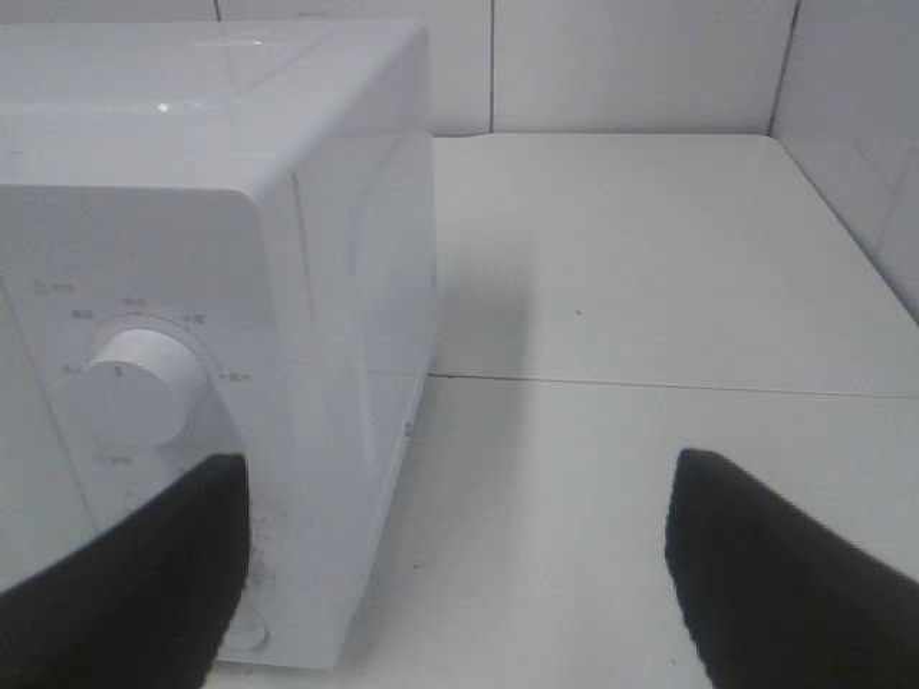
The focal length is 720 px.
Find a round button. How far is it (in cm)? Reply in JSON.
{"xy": [145, 381], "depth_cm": 23.2}
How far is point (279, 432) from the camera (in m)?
0.26
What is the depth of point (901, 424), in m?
0.50
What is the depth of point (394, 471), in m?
0.43
